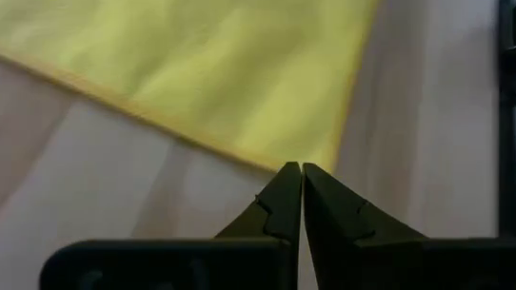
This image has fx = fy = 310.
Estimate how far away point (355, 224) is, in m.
0.063
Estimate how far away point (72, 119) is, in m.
0.127
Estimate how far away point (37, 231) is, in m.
0.113
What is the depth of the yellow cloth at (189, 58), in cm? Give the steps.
Physical size ~ 17.0 cm
Endpoints: (7, 58), (359, 58)
Size in pixels = 359 - 7 = 352 px
Depth = focal length * physical size / size in pixels = 310 * 17.0 / 352 = 15.0 cm
